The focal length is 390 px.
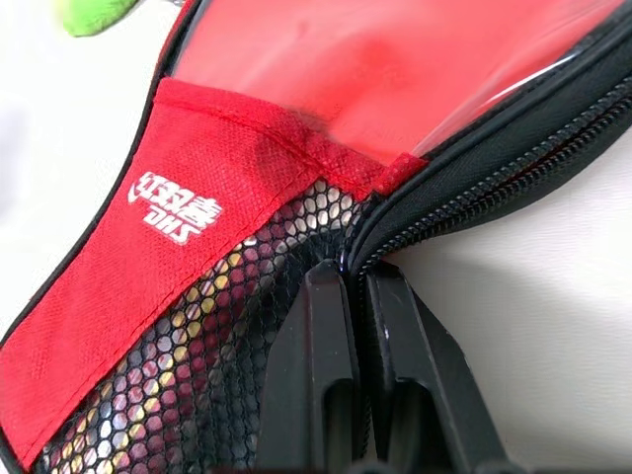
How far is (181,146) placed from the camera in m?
0.120

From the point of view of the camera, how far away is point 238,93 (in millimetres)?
117

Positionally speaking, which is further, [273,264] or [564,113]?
[273,264]

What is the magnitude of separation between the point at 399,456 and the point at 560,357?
0.045 meters

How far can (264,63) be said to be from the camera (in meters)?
0.130

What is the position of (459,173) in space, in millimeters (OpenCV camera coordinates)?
(28, -12, 74)

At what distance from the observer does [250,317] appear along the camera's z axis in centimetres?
9.4

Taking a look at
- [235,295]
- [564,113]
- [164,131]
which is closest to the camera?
[564,113]

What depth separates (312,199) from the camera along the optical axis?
97mm

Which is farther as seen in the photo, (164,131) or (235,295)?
(164,131)

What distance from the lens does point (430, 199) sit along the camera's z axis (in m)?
0.076

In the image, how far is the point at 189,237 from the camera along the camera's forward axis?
10.5 centimetres

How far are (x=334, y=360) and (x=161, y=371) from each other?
5.4cm

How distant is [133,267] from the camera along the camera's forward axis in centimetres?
11.1

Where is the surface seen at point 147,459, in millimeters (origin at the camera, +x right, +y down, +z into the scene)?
(-38, 52, 89)

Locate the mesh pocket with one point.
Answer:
(246, 315)

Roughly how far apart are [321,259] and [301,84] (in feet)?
0.185

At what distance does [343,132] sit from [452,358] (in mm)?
66
